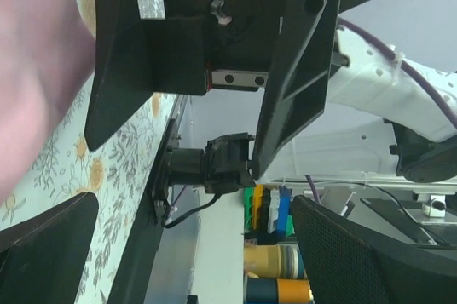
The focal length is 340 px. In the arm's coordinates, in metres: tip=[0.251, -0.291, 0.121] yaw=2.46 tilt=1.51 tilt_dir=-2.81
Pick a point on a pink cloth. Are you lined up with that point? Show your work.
Pink cloth: at (12, 46)
Where the gripper would land if lowered vertically: (7, 198)
Offset right in the picture ≈ -0.013 m
Offset up in the picture ≈ 0.071 m
Picture right, in the arm's axes = (cos(yaw), sin(yaw)) = (cos(2.46), sin(2.46)) = (-0.777, 0.630)
Picture up, in the arm's axes = (-sin(yaw), cos(yaw)) = (-0.630, -0.777)
Move = offset right × picture right + offset up × picture up = -0.013 × (-0.777, 0.630) + 0.071 × (-0.630, -0.777) = (-0.035, -0.063) m
New position = tip + move = (0.251, -0.291) + (-0.035, -0.063) = (0.216, -0.354) m
Distance to move = √((-0.035)² + (-0.063)²) = 0.072 m
Lined up (within 0.02 m)? 0.072 ≥ 0.02, so no
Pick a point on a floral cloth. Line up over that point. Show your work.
Floral cloth: at (114, 171)
Where the gripper would land if lowered vertically: (7, 198)
Offset right in the picture ≈ 0.182 m
Offset up in the picture ≈ 0.030 m
Picture right, in the arm's axes = (cos(yaw), sin(yaw)) = (cos(2.46), sin(2.46)) = (-0.777, 0.630)
Picture up, in the arm's axes = (-sin(yaw), cos(yaw)) = (-0.630, -0.777)
Move = offset right × picture right + offset up × picture up = 0.182 × (-0.777, 0.630) + 0.030 × (-0.630, -0.777) = (-0.160, 0.091) m
New position = tip + move = (0.251, -0.291) + (-0.160, 0.091) = (0.091, -0.200) m
Distance to move = √((-0.160)² + 0.091²) = 0.184 m
Already lined up (within 0.02 m)? 0.184 ≥ 0.02, so no
